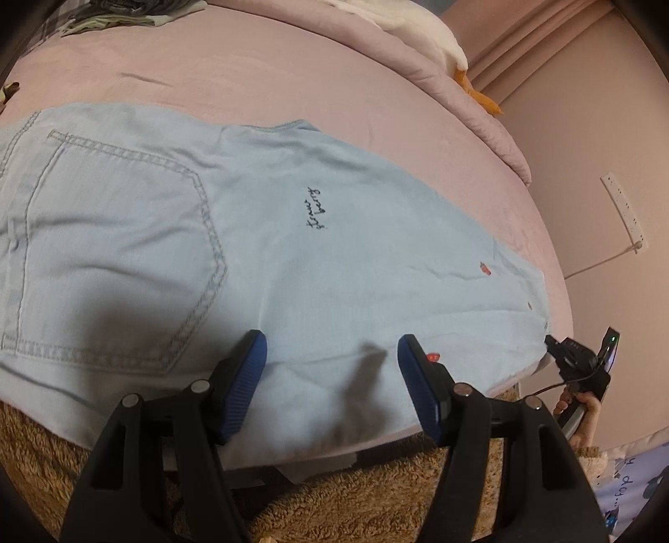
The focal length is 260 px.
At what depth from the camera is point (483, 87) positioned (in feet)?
3.479

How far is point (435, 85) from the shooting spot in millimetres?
487

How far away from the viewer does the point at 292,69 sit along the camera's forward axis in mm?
231

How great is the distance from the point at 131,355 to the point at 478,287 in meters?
0.264

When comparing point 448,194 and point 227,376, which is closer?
point 227,376

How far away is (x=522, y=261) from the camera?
1.097ft

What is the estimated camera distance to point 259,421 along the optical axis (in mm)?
90

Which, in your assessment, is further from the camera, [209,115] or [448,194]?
[448,194]

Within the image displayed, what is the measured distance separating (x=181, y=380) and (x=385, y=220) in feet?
0.537

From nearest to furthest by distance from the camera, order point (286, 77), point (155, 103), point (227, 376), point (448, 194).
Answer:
1. point (227, 376)
2. point (155, 103)
3. point (286, 77)
4. point (448, 194)

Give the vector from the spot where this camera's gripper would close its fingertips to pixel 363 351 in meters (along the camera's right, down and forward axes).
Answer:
(0.015, 0.006, 0.000)

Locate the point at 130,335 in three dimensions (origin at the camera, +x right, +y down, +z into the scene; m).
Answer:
(-0.077, 0.023, 0.072)

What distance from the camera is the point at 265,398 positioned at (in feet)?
0.314

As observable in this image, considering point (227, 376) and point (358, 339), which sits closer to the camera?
point (227, 376)

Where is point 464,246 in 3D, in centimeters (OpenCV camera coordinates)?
(13.3, -2.8, 23.9)

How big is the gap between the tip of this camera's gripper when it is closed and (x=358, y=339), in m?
0.013

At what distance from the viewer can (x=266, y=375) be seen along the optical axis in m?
0.101

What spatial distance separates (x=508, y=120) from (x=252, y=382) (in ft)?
6.018

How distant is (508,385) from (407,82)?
24.72 inches

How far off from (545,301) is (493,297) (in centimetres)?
24.6

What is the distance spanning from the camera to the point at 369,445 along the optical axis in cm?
11.4

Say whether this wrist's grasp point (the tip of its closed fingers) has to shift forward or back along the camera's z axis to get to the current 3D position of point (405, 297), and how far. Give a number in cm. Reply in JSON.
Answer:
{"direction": "forward", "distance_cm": 3.3}

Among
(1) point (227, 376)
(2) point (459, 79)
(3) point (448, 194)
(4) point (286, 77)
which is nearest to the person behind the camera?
(1) point (227, 376)

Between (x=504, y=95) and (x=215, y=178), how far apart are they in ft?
6.002

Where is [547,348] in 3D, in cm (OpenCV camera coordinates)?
(34.4, 12.1, 29.5)

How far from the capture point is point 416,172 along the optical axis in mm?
253

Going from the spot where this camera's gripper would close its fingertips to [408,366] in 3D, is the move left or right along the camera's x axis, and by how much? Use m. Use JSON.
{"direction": "right", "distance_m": 0.030}
